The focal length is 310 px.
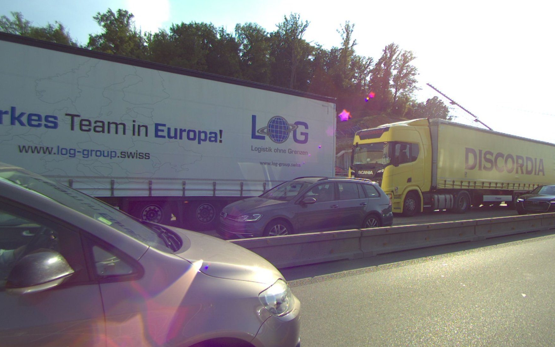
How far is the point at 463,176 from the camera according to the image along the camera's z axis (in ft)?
47.9

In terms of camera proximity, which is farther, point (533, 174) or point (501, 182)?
point (533, 174)

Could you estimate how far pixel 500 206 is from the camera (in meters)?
17.0

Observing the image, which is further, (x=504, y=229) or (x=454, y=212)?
(x=454, y=212)

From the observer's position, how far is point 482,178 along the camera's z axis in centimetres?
1542

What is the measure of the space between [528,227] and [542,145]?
13507 millimetres

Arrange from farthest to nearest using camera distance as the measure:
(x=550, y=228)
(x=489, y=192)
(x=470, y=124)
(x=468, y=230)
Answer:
1. (x=489, y=192)
2. (x=470, y=124)
3. (x=550, y=228)
4. (x=468, y=230)

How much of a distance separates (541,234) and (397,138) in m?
5.46

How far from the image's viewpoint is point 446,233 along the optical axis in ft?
24.4

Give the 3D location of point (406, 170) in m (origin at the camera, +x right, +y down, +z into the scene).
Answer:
(5.20, -0.11, 12.43)

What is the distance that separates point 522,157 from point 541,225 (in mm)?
9982

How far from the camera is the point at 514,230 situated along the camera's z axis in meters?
9.03

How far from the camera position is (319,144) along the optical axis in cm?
1007

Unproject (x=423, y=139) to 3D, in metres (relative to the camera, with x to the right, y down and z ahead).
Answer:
(6.16, -1.38, 13.01)

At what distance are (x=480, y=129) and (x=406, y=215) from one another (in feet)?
22.5

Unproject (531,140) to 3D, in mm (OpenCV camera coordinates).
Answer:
(15288, -1909, 18379)

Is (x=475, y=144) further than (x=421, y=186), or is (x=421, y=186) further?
(x=475, y=144)

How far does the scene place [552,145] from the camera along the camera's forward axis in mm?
19995

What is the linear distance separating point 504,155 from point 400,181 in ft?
28.4

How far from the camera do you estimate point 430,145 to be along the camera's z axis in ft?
43.8

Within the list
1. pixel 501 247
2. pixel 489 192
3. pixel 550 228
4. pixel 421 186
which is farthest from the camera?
pixel 489 192

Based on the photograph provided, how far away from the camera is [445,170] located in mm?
13744

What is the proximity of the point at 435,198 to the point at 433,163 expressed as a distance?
1.48 meters
